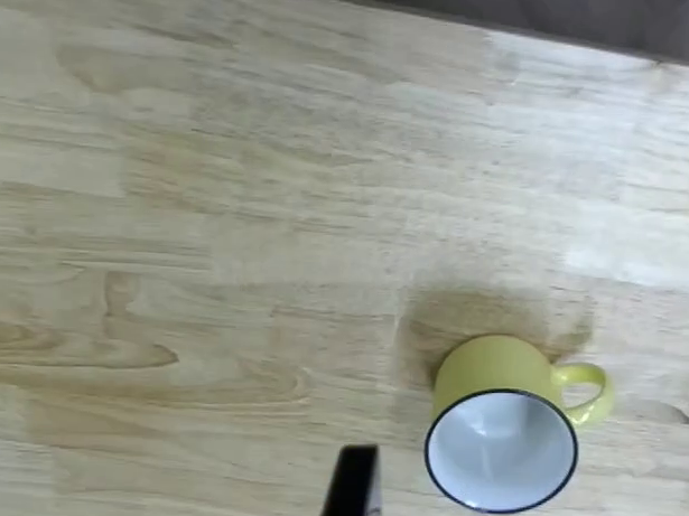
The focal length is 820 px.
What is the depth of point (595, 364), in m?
0.58
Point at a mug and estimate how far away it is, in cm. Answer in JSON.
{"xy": [499, 450], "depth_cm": 56.5}
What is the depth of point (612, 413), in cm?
60.5
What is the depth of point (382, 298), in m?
0.56
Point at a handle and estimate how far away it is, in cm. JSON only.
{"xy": [568, 375], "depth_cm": 55.4}
